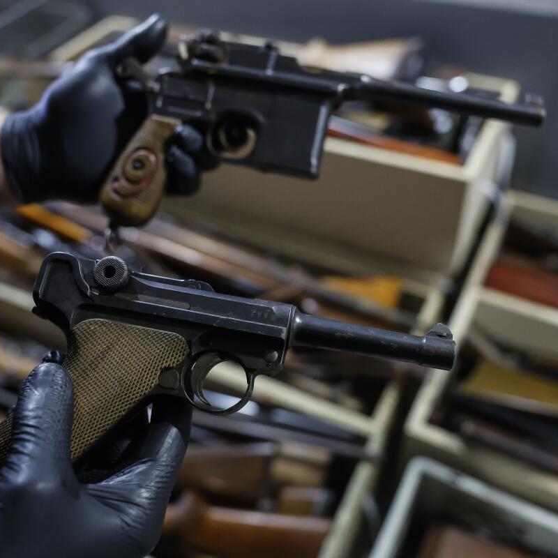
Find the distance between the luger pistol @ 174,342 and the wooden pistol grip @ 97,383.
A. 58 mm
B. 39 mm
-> B
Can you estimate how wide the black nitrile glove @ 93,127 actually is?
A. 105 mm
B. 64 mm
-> A
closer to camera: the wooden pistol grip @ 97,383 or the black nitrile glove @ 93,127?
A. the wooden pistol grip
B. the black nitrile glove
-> A
